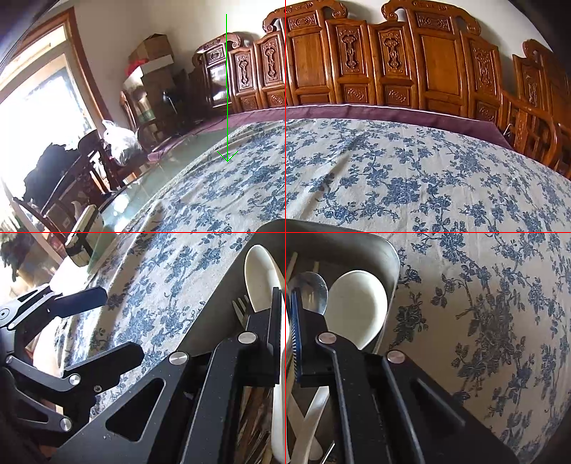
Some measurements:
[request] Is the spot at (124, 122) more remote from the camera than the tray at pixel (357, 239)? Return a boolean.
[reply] true
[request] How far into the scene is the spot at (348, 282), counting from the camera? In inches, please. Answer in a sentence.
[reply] Its depth is about 6.3in.
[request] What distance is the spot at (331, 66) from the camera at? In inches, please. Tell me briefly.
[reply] Estimated at 33.8in.
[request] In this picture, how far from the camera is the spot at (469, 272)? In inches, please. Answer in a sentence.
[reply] That's 6.3in.
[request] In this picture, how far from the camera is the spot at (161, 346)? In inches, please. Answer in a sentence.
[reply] The spot at (161, 346) sits about 7.4in away.
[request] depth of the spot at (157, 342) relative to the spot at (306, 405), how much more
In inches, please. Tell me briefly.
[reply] Approximately 2.6in.
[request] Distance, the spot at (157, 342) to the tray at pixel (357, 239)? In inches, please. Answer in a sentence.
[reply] They're about 9.0in apart.
